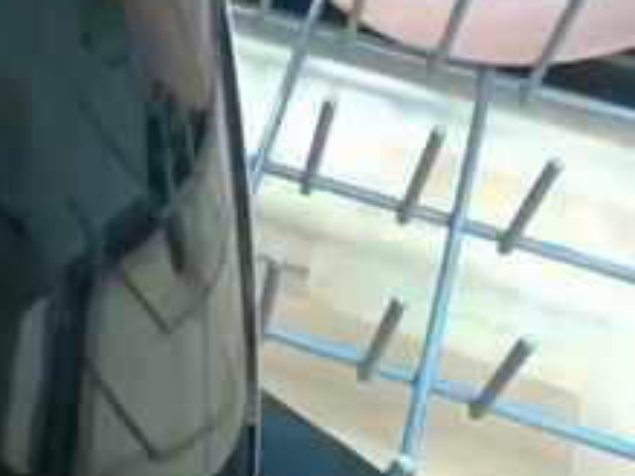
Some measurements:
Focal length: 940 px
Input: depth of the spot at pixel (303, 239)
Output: It's 342 millimetres away.
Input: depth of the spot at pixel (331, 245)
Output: It's 343 millimetres away.
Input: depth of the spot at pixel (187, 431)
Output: It's 66 millimetres away.
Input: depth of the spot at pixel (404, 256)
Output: It's 347 millimetres away.
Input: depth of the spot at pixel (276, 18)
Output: It's 380 millimetres away.
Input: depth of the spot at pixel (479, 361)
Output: It's 334 millimetres away.
